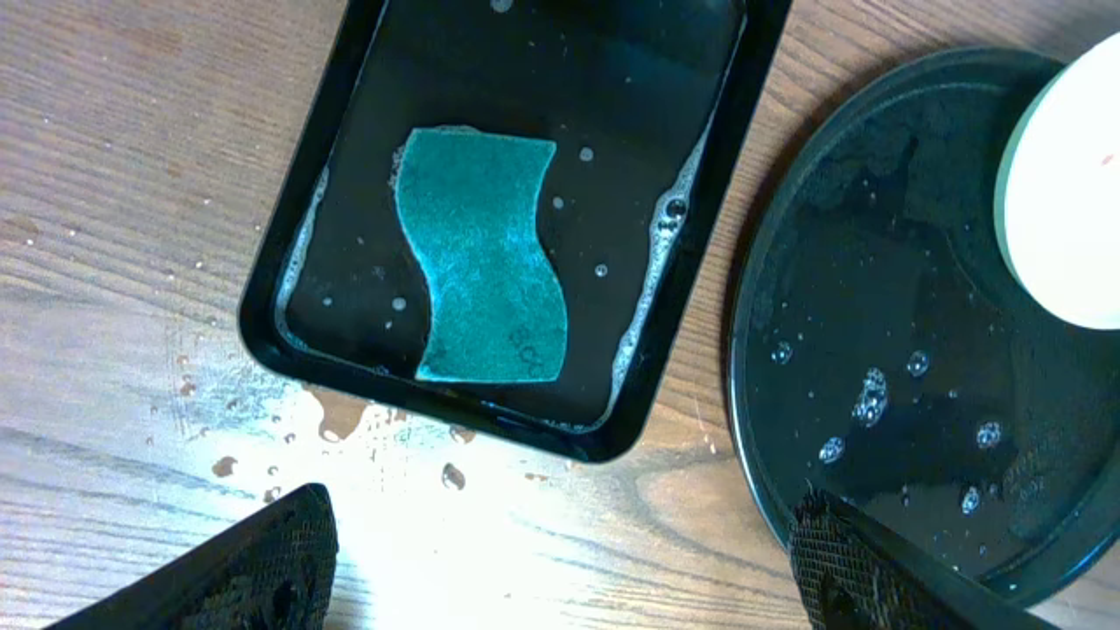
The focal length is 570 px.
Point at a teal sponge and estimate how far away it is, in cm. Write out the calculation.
Position in the image: (485, 254)
Opposite edges: (471, 128), (489, 383)
Span in the image = √((489 - 471)² + (383 - 128)²) = 256 px
Physical span ≈ 12.6 cm
Depth = focal length · physical span / span in the image = 570 · 12.6 / 256 = 28.1 cm
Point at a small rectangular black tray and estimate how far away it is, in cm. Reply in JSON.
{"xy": [324, 167], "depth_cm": 26.0}
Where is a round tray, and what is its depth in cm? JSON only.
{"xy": [840, 282], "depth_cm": 33.5}
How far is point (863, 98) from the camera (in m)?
0.320
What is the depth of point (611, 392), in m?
0.306
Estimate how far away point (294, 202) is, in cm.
24.7
